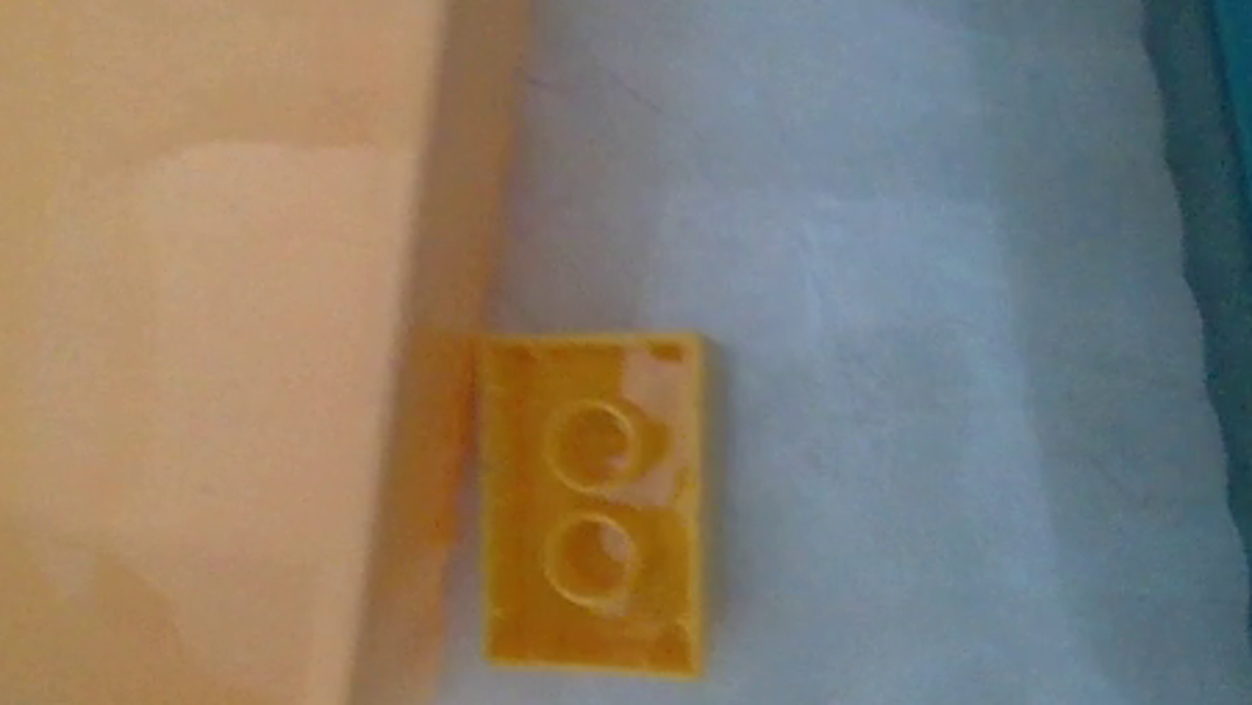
> how far away is the yellow-orange bin at (70, 284) from the yellow two-stud brick at (598, 500)
[inches] Digits only.
4.3
> Could you tell me how long the yellow two-stud brick is in the real world? [inches] Digits only.
2.0
> Does the yellow two-stud brick stretch wider than 2 inches?
nope
